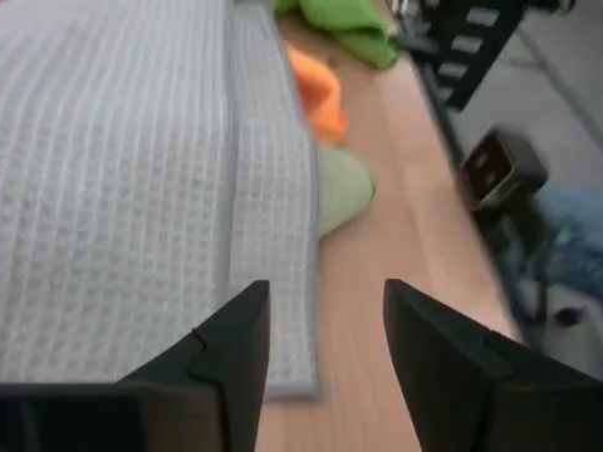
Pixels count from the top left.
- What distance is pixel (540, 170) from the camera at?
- Looks like 265 mm.
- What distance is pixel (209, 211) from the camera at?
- Looks like 197 mm.
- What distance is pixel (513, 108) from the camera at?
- Looks like 2084 mm.
